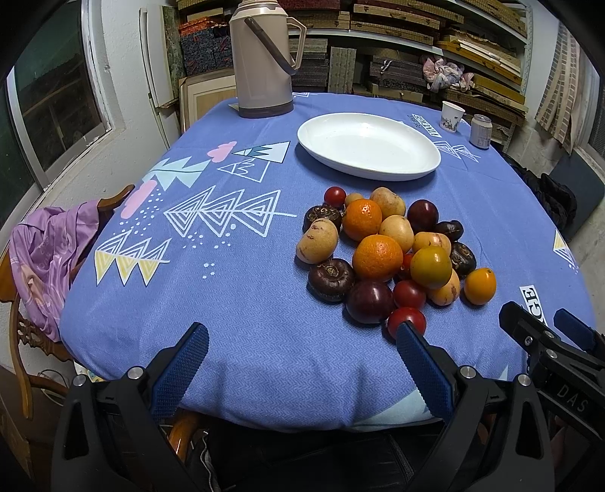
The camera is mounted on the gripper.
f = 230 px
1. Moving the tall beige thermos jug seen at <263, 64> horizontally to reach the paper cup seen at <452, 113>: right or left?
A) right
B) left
A) right
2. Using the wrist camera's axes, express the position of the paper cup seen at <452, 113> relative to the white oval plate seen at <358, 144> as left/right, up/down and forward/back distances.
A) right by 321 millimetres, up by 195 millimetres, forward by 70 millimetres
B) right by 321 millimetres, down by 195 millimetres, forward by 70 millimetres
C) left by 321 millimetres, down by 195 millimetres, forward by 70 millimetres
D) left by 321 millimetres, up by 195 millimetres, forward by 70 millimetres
A) right by 321 millimetres, up by 195 millimetres, forward by 70 millimetres
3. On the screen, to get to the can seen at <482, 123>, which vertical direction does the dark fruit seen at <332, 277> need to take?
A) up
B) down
A) up
